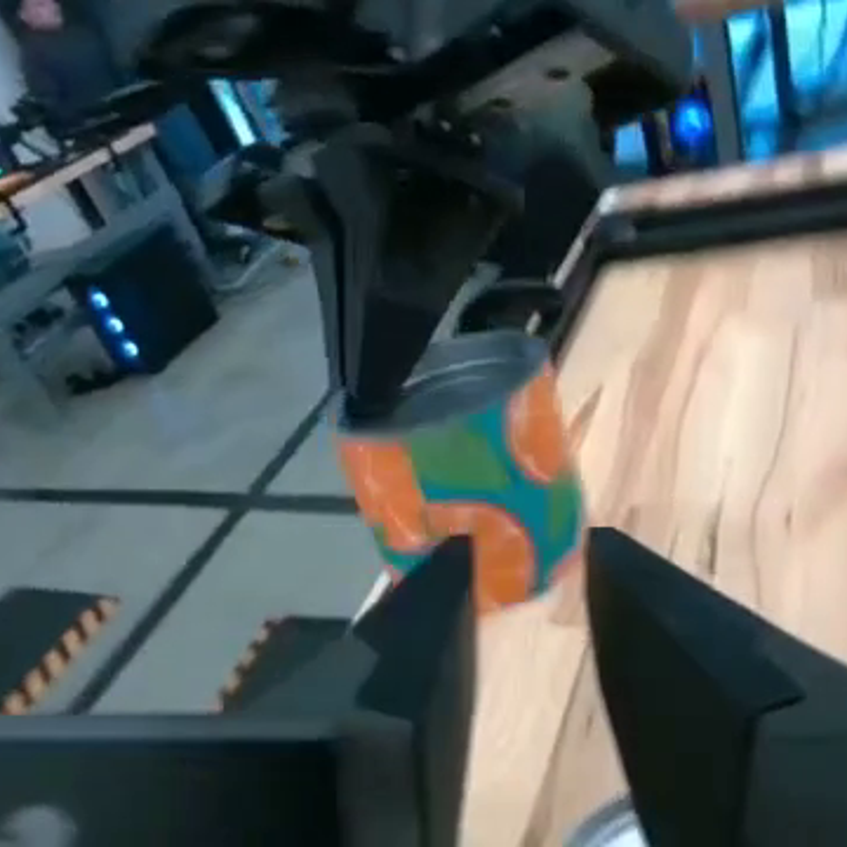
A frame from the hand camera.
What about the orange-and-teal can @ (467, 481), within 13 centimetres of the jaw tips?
Yes.
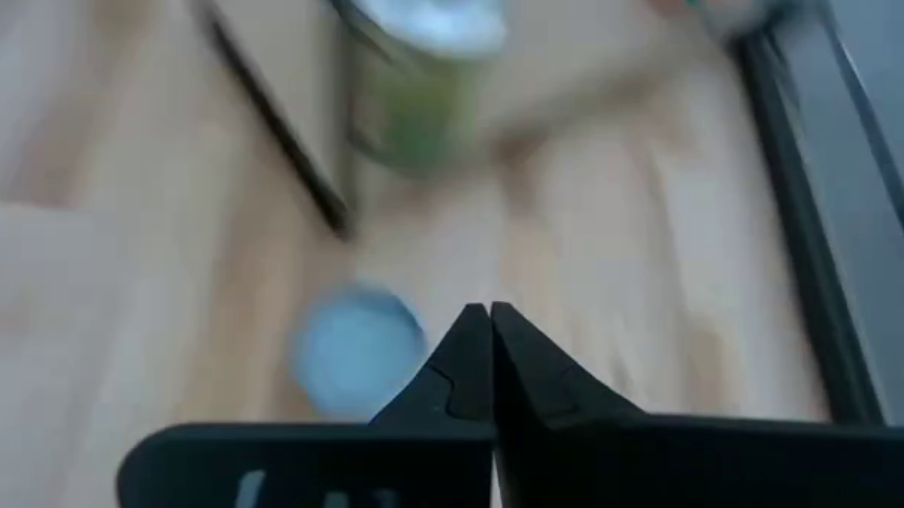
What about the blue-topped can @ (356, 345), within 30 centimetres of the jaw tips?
Yes.
